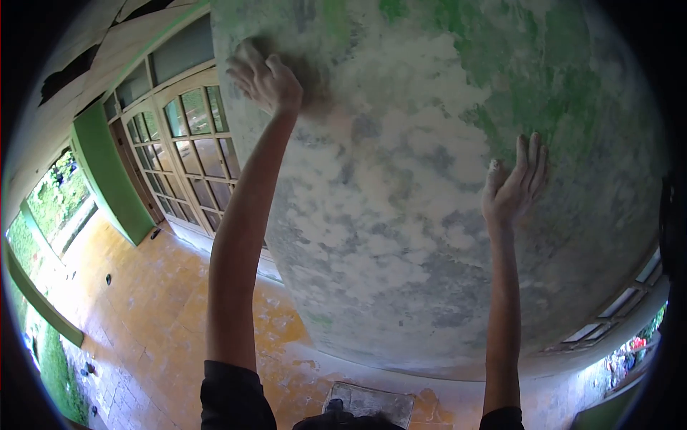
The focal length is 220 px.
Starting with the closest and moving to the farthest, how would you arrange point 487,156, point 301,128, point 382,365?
point 487,156
point 301,128
point 382,365

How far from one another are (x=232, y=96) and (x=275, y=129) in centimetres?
17.5

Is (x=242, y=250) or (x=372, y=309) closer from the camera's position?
(x=242, y=250)

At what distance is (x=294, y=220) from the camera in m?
0.522

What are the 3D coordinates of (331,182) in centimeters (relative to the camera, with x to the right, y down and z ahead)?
(-1.8, -8.0, 40.6)

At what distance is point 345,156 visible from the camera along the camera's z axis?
1.182 ft

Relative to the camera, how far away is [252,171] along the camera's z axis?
25.5 centimetres

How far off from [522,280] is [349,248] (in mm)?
467

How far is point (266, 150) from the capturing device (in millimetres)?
266

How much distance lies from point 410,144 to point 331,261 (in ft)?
1.244

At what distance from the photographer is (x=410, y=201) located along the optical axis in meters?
0.379

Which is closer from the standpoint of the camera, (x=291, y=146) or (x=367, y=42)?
(x=367, y=42)

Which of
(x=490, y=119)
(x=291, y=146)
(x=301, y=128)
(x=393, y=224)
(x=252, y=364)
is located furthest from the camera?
(x=393, y=224)

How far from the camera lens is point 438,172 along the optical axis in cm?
32.2

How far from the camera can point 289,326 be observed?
1.729 meters

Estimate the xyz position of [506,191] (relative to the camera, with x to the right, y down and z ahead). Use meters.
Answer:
(0.247, -0.052, 0.258)

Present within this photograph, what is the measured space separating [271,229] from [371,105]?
41.9cm

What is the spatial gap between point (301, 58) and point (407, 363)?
1.534m

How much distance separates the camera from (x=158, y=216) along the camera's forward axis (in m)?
2.792

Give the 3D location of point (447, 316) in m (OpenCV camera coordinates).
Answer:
(0.344, 0.294, 0.614)

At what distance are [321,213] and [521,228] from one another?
16.80 inches

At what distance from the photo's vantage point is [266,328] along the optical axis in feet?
5.697

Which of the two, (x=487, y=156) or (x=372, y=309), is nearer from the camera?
(x=487, y=156)
